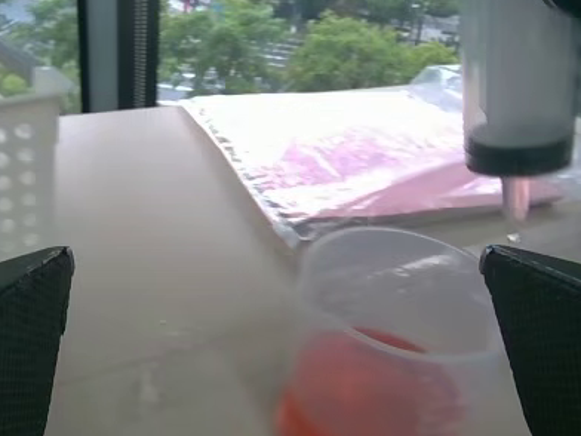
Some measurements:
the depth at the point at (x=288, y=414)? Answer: 265 mm
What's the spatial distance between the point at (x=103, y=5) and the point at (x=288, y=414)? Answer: 728 mm
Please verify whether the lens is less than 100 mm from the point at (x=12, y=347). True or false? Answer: true
